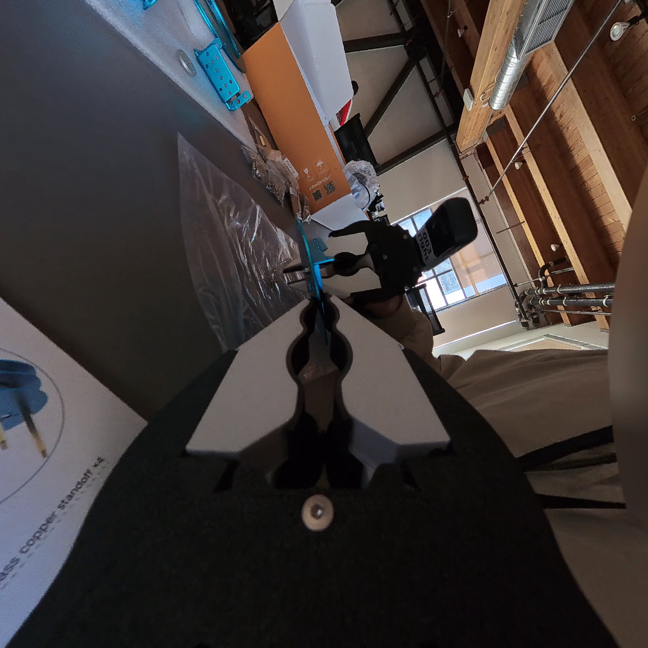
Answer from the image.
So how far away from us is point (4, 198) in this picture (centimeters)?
~9.7 centimeters.
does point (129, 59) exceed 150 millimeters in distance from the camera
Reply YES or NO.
YES.
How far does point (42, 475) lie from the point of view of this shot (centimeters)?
~8.0 centimeters.
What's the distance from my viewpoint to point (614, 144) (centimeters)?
~277.5 centimeters.
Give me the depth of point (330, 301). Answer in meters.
~0.125 meters.
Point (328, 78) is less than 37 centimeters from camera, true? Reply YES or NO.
NO.
